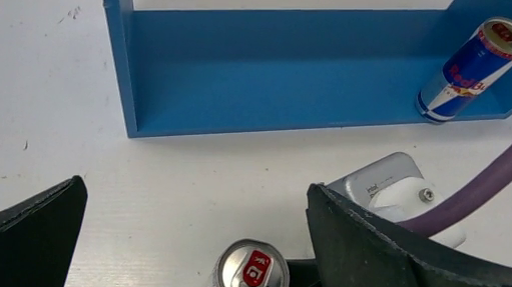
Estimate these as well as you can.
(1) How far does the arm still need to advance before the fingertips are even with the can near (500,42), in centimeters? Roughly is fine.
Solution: 25
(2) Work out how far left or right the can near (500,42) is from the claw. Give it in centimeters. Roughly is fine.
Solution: right: 30
